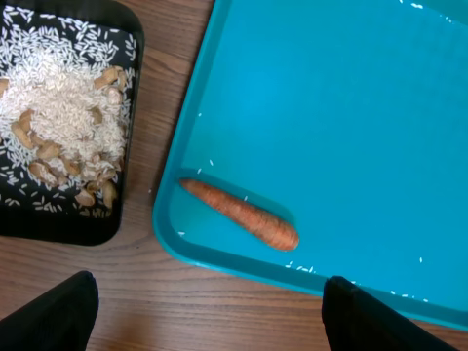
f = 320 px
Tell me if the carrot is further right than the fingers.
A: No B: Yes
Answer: B
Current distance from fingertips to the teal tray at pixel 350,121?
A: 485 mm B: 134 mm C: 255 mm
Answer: C
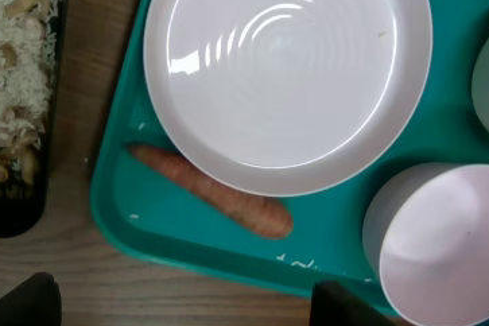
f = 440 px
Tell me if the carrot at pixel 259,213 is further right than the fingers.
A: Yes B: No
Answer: A
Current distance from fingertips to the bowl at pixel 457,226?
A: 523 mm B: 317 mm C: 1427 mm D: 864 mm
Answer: B
